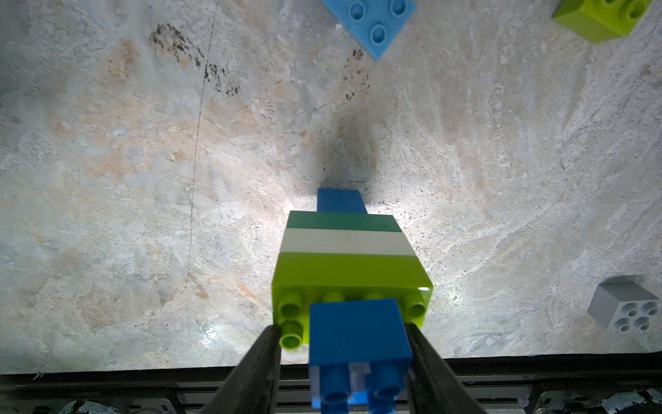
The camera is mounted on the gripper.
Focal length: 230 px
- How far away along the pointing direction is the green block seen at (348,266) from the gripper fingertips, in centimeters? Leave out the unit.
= 1.3
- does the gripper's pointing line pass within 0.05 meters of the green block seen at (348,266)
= Yes.
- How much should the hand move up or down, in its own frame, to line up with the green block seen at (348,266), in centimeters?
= 2.3 up
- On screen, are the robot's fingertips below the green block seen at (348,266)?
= Yes.
